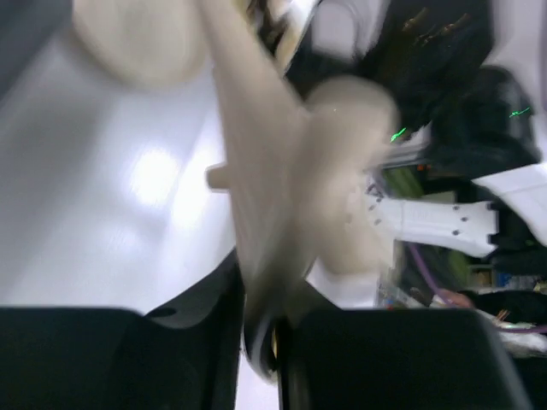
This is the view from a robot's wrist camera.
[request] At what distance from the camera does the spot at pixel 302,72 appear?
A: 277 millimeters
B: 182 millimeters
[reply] A
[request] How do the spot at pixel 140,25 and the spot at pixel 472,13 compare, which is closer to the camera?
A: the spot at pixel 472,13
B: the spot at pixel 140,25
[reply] A
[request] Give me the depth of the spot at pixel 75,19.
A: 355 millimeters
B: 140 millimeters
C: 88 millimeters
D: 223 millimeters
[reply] A
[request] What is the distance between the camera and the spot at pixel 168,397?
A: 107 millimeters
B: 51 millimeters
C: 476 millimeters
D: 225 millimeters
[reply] B
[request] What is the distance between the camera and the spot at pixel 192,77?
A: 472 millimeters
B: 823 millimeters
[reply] A
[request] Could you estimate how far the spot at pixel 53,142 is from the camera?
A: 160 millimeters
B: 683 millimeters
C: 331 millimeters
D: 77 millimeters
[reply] C
